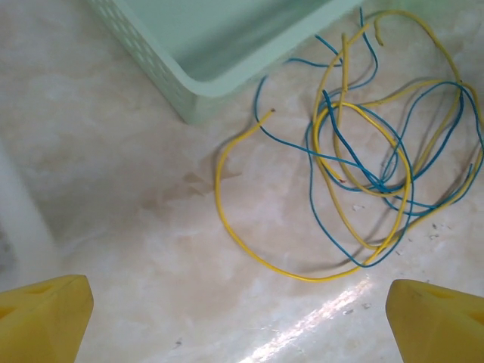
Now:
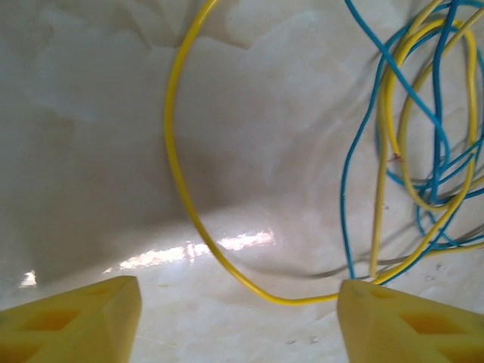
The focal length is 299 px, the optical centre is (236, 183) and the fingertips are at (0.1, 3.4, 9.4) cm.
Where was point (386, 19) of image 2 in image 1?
[298, 124]
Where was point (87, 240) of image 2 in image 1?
[213, 285]
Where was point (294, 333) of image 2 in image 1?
[349, 304]
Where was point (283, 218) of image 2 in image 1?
[300, 238]
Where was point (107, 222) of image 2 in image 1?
[218, 274]
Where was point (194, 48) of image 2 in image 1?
[221, 185]
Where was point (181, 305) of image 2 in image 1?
[271, 305]
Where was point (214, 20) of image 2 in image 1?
[223, 171]
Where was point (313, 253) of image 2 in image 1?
[330, 251]
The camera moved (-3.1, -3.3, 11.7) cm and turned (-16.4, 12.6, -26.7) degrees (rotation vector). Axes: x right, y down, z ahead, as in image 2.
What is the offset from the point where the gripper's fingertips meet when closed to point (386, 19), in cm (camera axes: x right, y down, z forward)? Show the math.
Same point in image 1: (298, 124)
Lens distortion: small
Without the rotation = (298, 124) rotated by (16.4, -12.6, 26.7) degrees = (277, 56)
Parallax in x = 277 - 386 = -109 px
Pixels from centre = 277 - 236 = 41 px
Depth = (focal length * move right - pixels from centre * move ahead) / parallax = (299 * (-3.1) - 41 * 11.7) / (-109) = (-926.9 - 479.7) / (-109) = -1406.6 / (-109) = 12.9 cm
Right of the camera = (x - centre x) * depth / focal length = (386 - 236) * 12.9 / 299 = 6.5 cm
Down from the camera = (y - centre y) * depth / focal length = (19 - 183) * 12.9 / 299 = -7.1 cm
Offset = (right, down, depth) - fingertips = (6.5, -7.1, 12.9) - (0.1, 3.4, 9.4) = (6.4, -10.5, 3.5) cm
Between the fingers? no
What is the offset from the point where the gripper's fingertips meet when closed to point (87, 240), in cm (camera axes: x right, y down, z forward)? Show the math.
Same point in image 1: (213, 285)
Lens distortion: small
Without the rotation = (213, 285) rotated by (16.4, -12.6, 26.7) degrees = (124, 165)
Parallax in y = 165 - 240 = -75 px
Pixels from centre = 165 - 183 = -18 px
Depth = (focal length * move down - pixels from centre * move ahead) / parallax = (299 * (-3.3) - (-18) * 11.7) / (-75) = (-986.7 - (-210.6)) / (-75) = -776.1 / (-75) = 10.3 cm
Right of the camera = (x - centre x) * depth / focal length = (87 - 236) * 10.3 / 299 = -5.1 cm
Down from the camera = (y - centre y) * depth / focal length = (240 - 183) * 10.3 / 299 = 2.0 cm
Offset = (right, down, depth) - fingertips = (-5.1, 2.0, 10.3) - (0.1, 3.4, 9.4) = (-5.2, -1.4, 0.9) cm
Between the fingers? no
